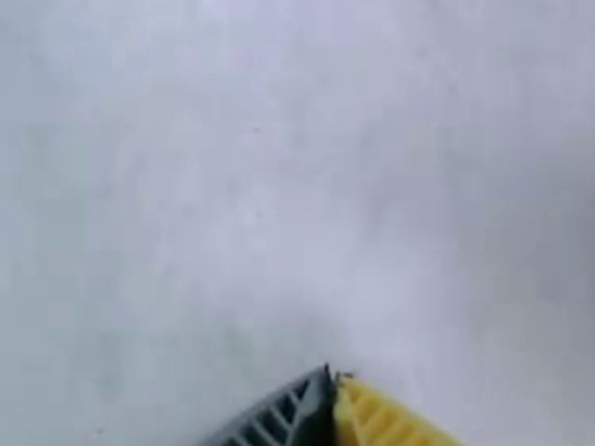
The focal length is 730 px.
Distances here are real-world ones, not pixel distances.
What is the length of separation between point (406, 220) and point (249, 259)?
0.101 feet

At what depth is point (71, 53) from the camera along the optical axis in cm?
15.0

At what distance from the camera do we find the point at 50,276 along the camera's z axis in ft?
0.47

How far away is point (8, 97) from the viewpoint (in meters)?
0.15

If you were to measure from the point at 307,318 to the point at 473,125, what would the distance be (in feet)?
0.16

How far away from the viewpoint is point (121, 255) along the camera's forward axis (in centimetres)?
14.3

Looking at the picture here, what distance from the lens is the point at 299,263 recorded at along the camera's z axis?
138 millimetres

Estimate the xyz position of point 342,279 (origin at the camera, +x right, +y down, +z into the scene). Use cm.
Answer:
(0.8, 1.1, 13.7)

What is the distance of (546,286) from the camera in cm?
13.2

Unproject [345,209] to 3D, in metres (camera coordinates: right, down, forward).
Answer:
(0.009, -0.003, 0.139)

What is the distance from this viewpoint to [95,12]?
0.15 metres

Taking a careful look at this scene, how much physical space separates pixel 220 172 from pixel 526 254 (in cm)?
6.1

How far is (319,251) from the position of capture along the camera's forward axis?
0.14 meters

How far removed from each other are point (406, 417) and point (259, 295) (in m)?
0.04

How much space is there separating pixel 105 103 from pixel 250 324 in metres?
0.05

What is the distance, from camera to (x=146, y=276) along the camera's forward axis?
0.465 feet

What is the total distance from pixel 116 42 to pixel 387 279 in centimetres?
7.1

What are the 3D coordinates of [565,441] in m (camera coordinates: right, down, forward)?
(0.049, 0.040, 0.127)
